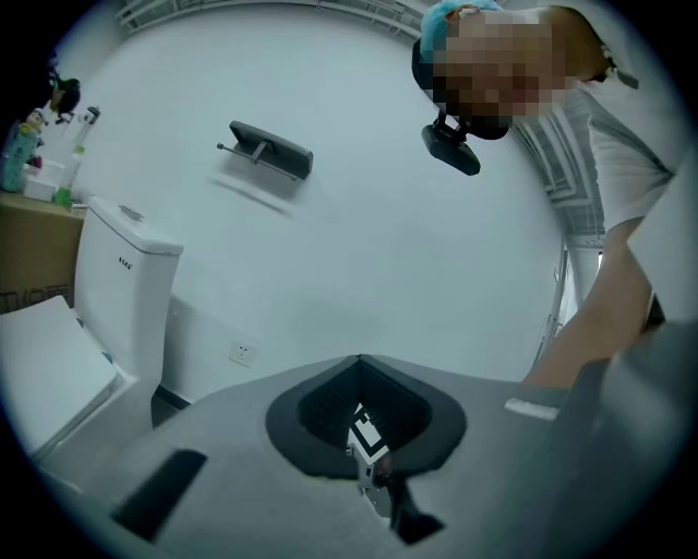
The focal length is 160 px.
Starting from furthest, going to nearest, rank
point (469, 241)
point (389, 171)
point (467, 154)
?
1. point (469, 241)
2. point (389, 171)
3. point (467, 154)

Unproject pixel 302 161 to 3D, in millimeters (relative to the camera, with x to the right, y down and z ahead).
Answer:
(-145, -335, 409)

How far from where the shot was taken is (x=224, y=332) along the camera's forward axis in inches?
17.32

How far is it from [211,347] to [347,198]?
68.0 cm

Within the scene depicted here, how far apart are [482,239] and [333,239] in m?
0.704

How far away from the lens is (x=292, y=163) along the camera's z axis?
0.436m

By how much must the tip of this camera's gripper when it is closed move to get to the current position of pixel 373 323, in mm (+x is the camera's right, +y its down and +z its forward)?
(64, 110, 445)

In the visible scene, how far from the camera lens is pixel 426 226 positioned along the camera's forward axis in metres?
0.580

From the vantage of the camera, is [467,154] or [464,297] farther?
[464,297]

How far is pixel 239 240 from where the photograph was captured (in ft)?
1.440

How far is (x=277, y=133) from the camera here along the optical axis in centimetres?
42.9

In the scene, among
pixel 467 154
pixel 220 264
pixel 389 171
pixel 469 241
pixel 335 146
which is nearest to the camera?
pixel 467 154

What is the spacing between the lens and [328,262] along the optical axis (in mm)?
508

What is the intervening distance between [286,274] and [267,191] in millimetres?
269

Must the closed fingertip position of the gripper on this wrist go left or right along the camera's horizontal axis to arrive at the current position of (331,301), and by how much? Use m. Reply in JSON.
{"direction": "left", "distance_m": 0.077}

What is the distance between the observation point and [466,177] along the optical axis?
2.041 ft

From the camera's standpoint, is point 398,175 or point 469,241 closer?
point 398,175

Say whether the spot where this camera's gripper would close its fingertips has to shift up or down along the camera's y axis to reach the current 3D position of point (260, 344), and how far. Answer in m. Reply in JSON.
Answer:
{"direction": "down", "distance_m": 0.167}

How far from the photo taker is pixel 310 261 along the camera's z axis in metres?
0.495

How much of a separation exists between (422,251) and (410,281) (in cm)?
12.0

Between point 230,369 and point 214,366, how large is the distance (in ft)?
0.210

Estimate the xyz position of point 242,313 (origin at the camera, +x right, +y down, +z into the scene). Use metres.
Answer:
(-0.344, 0.117, 0.454)

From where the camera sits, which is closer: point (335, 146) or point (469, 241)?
point (335, 146)

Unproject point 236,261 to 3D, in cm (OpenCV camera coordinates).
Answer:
(-35.5, -4.6, 44.0)

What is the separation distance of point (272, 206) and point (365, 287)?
39.4cm

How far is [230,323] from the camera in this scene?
445mm

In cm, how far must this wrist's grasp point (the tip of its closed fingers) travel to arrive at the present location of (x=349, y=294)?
42.0
